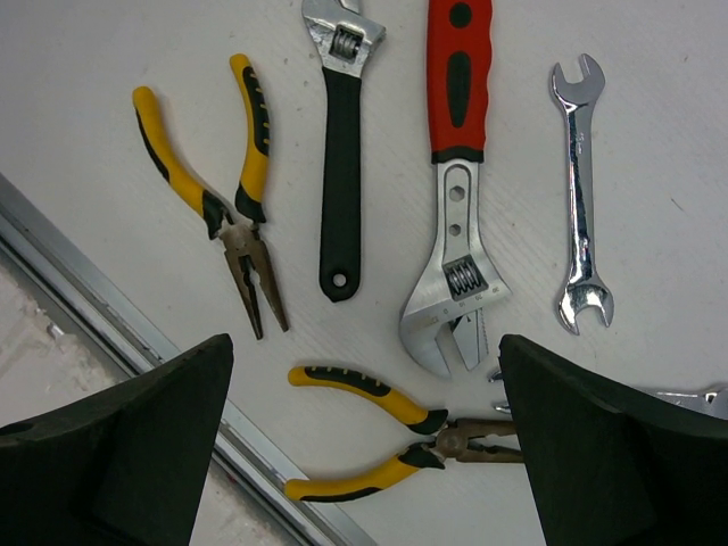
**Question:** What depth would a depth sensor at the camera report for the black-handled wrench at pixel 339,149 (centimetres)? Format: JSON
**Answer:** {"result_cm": 25.5}

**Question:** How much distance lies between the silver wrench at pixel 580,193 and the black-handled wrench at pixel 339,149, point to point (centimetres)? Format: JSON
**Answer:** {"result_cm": 14.0}

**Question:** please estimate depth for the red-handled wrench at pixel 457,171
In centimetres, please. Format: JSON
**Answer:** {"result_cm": 24.9}

